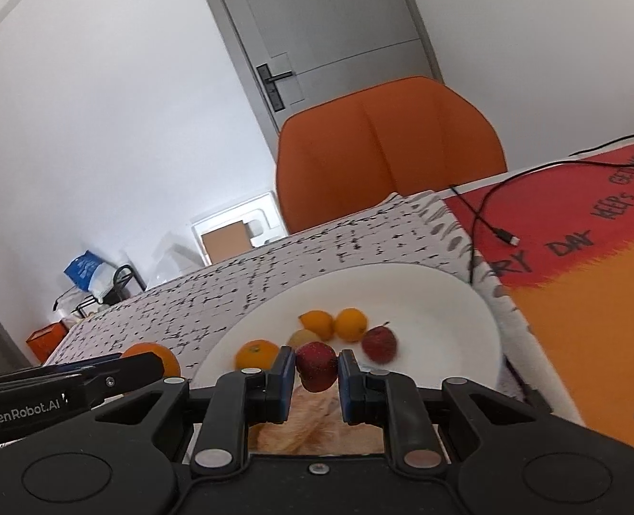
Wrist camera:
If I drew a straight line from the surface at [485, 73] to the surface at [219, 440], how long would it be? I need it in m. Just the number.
1.365
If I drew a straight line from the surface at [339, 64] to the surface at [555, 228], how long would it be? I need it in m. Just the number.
1.434
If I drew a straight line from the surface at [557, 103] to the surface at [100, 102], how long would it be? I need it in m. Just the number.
1.958
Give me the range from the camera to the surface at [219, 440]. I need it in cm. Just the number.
6.1
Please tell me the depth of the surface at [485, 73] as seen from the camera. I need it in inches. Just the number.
41.6
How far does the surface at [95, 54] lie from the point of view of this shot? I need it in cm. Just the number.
136.1
